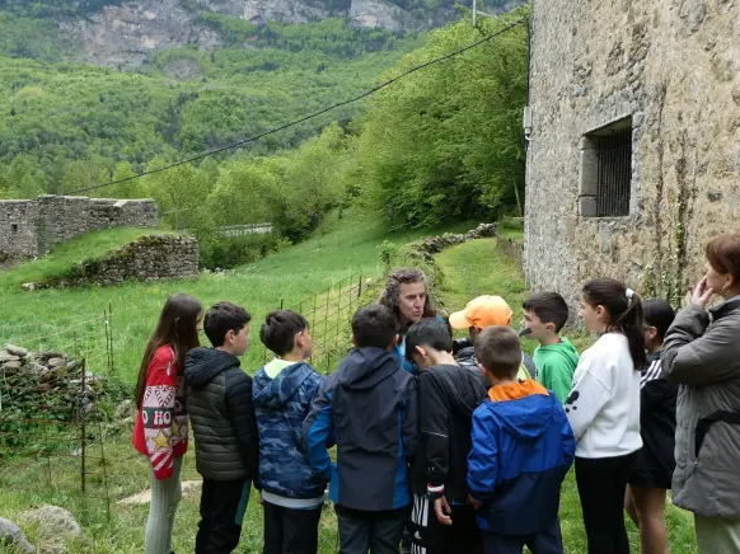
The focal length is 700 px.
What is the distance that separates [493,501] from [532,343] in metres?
5.82

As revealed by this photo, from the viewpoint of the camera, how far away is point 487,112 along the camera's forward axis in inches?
971

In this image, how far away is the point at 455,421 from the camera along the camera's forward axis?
3.06 meters

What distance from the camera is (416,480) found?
10.0ft

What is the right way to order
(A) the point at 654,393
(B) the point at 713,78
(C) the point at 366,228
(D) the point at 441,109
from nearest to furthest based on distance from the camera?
(A) the point at 654,393 < (B) the point at 713,78 < (D) the point at 441,109 < (C) the point at 366,228

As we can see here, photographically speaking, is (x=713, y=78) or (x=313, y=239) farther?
(x=313, y=239)

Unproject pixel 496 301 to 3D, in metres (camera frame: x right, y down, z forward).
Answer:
(0.68, 0.13, 3.82)

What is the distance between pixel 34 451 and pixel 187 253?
479 inches

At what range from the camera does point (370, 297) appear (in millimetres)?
11180

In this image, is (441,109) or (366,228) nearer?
(441,109)

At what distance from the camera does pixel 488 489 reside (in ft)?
9.56

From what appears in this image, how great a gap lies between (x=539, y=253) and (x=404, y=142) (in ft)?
70.2

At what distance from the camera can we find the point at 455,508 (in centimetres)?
312

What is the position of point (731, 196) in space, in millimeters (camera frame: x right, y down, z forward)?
(2756, -621, 5482)

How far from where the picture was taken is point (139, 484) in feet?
19.6

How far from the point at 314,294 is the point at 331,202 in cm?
3139

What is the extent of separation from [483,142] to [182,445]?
2213 cm

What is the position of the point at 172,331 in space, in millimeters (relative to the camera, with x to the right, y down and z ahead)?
(-1060, 288, 3660)

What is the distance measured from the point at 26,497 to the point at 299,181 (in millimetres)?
41581

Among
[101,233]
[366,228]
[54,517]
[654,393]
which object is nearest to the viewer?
[654,393]

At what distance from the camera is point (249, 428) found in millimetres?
3358

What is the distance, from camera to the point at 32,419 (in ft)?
23.3
